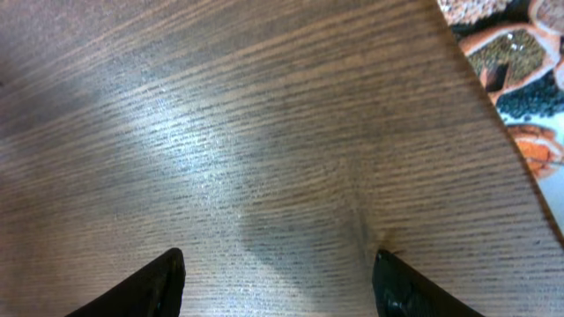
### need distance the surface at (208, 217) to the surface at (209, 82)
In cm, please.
5.5

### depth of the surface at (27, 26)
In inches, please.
5.3

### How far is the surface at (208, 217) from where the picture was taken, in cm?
11.9

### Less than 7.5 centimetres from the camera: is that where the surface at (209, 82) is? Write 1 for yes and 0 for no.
0

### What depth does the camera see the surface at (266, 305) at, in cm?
11.7

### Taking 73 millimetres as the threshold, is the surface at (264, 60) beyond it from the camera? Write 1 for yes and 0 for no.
1

